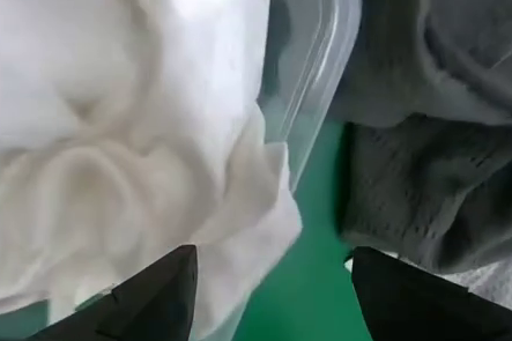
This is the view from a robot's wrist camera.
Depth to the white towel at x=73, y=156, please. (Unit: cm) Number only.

18.8

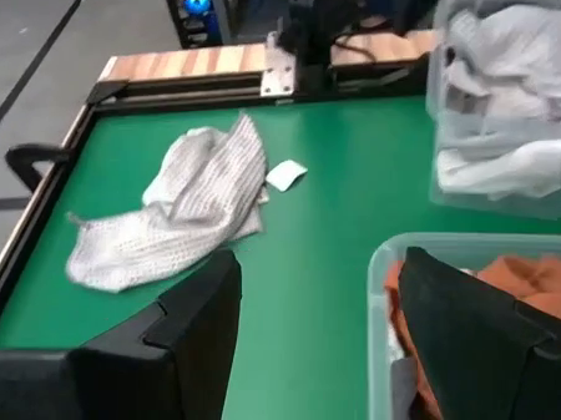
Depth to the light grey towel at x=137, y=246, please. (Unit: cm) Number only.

47.8

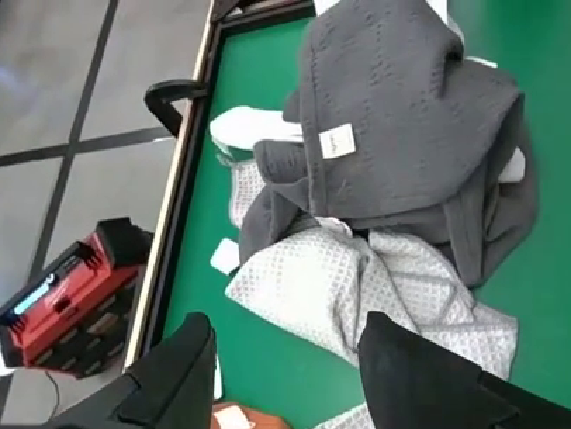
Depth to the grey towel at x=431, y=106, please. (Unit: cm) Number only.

32.9

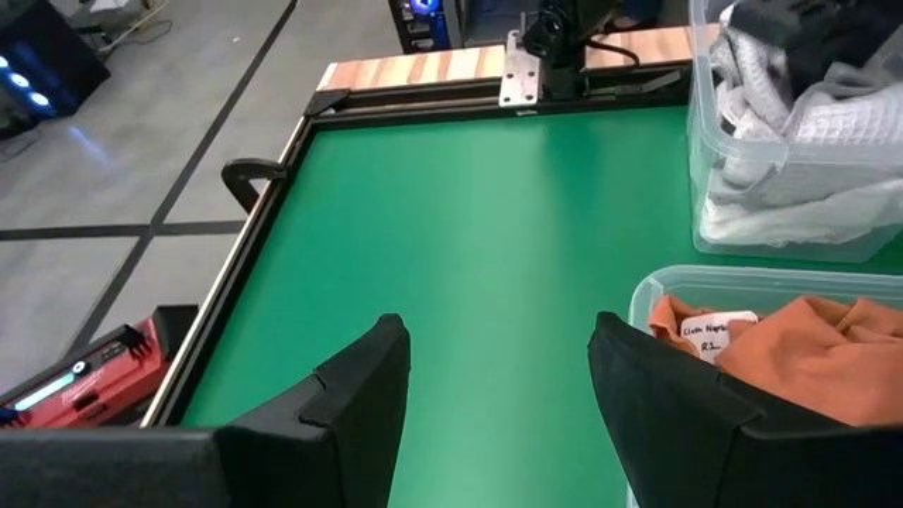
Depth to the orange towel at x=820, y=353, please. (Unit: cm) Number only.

22.4

